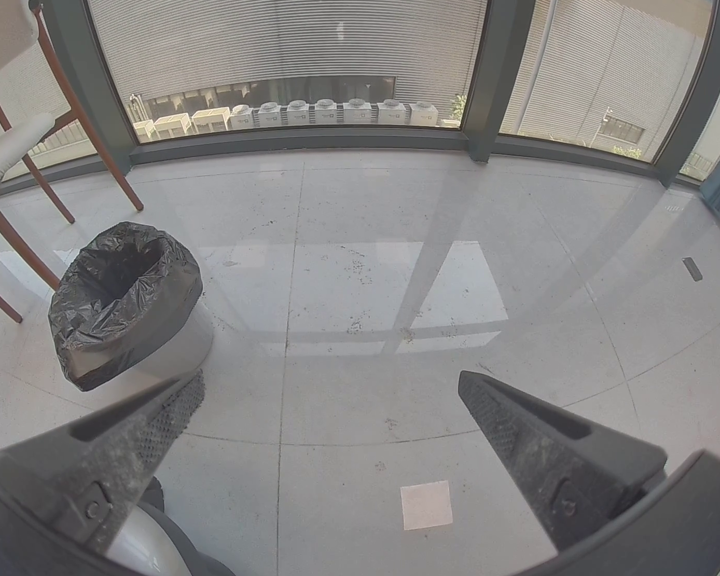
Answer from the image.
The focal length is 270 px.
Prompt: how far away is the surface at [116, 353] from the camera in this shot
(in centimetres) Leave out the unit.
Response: 28.2

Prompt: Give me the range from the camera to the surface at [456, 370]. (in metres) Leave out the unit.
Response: 0.493

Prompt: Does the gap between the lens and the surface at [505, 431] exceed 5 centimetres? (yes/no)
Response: yes

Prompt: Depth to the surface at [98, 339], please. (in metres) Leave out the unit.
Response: 0.262

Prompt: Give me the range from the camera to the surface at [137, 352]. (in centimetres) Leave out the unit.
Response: 30.6

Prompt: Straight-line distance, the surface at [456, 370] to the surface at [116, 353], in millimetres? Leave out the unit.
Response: 554

